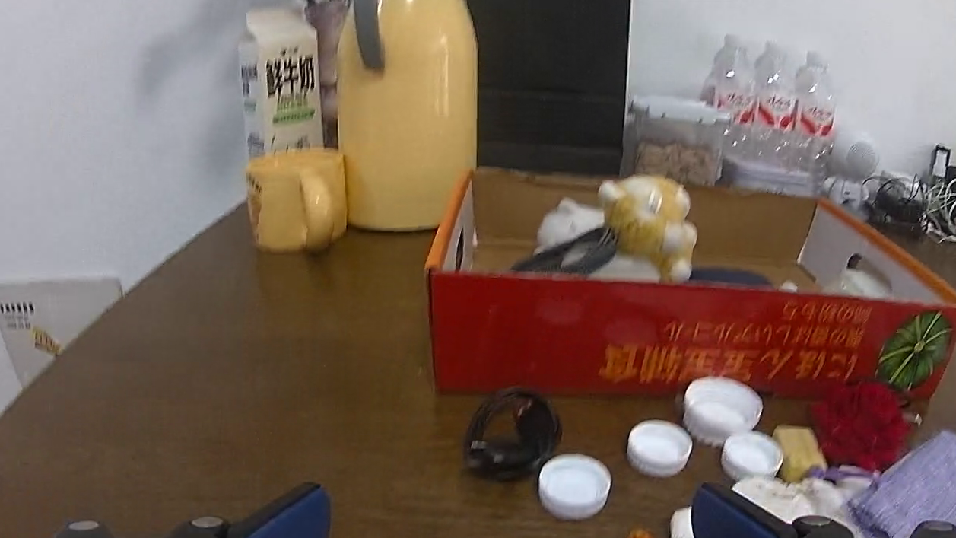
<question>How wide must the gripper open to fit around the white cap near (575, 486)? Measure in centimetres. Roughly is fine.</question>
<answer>3 cm</answer>
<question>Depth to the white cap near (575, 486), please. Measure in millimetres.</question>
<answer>230 mm</answer>
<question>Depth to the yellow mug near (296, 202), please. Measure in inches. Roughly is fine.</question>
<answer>18 in</answer>
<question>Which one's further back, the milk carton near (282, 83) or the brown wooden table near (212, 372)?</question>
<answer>The milk carton</answer>
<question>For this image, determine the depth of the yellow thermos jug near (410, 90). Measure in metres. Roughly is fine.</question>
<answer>0.47 m</answer>
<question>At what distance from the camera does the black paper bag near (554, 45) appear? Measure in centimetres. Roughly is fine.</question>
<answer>57 cm</answer>
